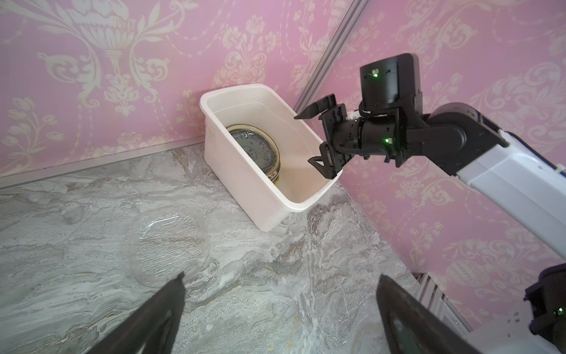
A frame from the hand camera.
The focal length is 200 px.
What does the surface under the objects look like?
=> It is a grey, marble-patterned surface with wavy veins.
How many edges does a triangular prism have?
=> A triangular prism has nine edges.
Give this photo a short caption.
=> Robot gripper beside a white bin
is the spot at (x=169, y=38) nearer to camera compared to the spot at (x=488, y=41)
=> Yes
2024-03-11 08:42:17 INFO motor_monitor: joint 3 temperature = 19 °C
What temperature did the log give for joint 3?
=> The log gave a temperature of 19 °C for joint 3.
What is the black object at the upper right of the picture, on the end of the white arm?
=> It is a robot gripper.
